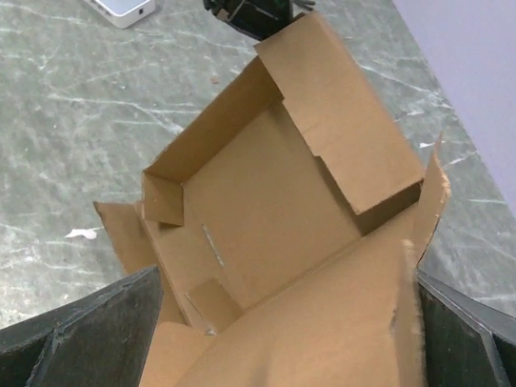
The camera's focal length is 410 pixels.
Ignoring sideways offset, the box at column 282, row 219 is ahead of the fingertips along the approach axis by 8 inches.
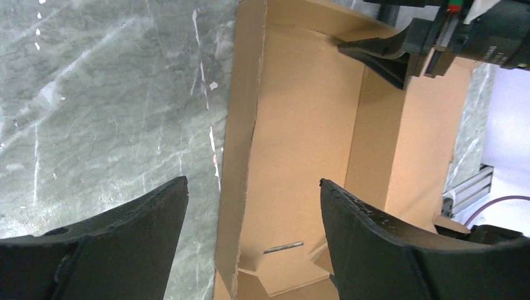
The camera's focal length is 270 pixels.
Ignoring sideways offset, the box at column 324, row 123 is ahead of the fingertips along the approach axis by 6 inches.
